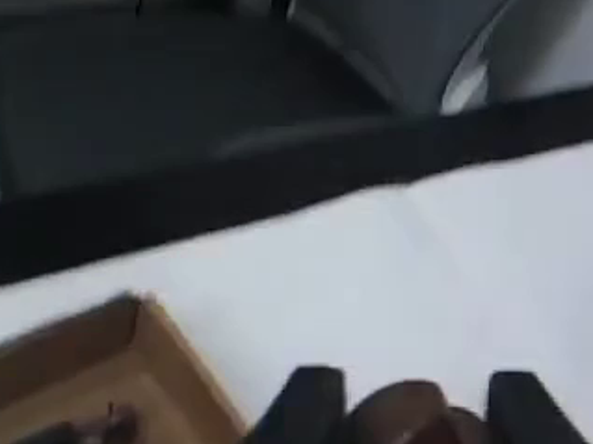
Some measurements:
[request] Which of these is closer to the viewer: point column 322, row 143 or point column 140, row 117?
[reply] point column 322, row 143
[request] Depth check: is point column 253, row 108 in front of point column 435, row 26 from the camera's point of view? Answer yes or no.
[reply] No
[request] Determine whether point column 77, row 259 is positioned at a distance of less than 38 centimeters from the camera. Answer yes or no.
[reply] No
